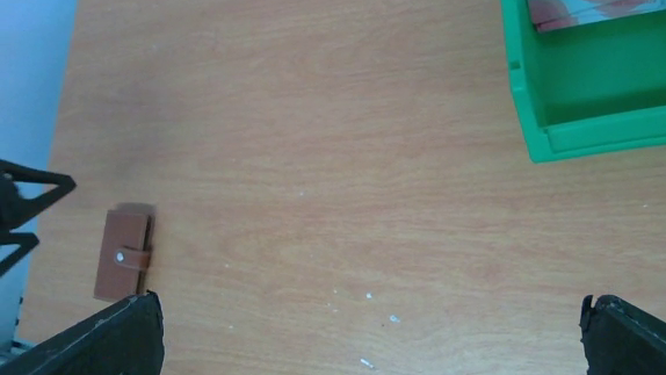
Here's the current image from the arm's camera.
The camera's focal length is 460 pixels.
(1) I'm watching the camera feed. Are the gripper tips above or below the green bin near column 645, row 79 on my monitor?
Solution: below
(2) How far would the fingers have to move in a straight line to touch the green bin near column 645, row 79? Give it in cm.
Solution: 32.0
